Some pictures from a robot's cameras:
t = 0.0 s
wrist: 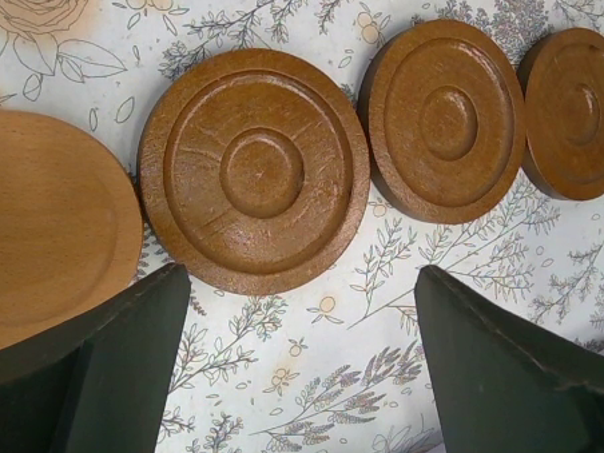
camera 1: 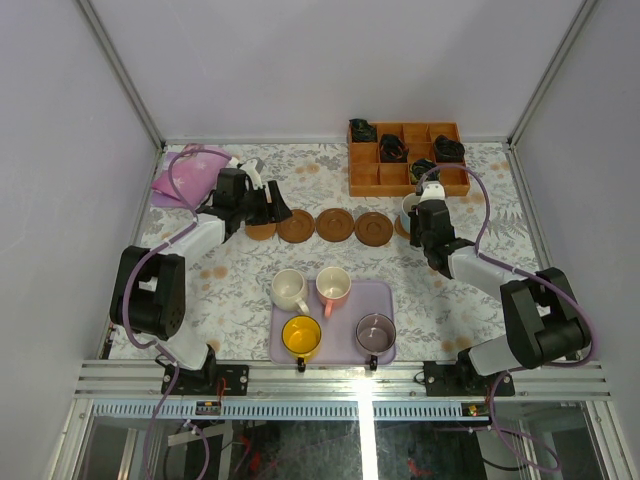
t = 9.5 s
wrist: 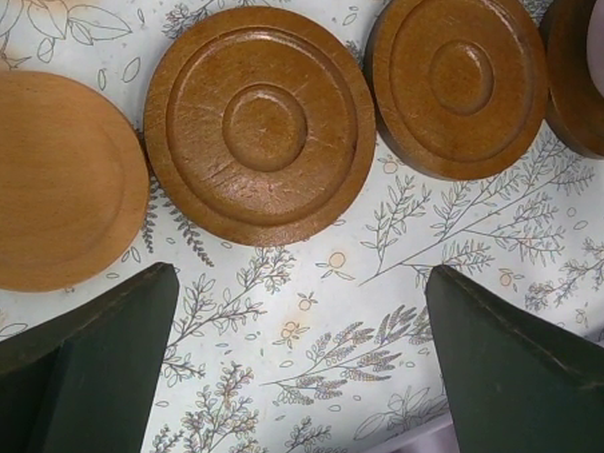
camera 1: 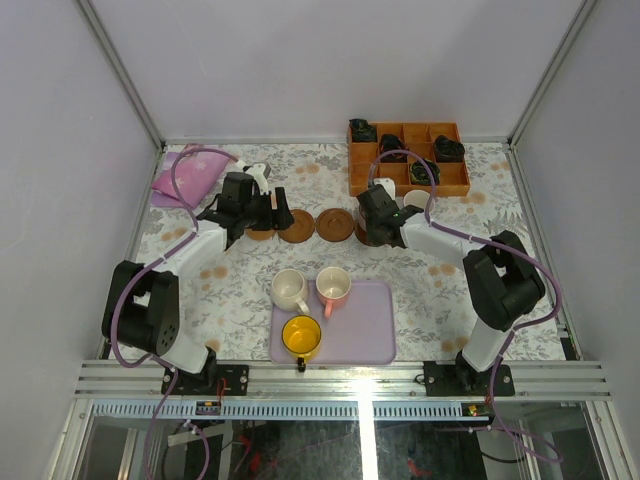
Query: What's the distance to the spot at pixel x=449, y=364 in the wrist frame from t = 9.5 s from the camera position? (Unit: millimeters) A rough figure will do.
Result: 130
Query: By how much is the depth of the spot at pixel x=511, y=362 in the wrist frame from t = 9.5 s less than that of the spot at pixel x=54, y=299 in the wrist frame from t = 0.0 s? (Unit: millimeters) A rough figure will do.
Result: 111
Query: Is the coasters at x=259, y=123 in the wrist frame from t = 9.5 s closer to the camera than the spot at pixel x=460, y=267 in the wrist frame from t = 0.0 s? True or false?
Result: True
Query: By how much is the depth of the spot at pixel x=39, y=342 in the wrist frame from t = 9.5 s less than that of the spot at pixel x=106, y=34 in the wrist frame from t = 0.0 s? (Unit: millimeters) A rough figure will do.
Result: 117
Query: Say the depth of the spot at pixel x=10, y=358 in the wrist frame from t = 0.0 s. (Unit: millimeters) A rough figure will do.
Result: 83
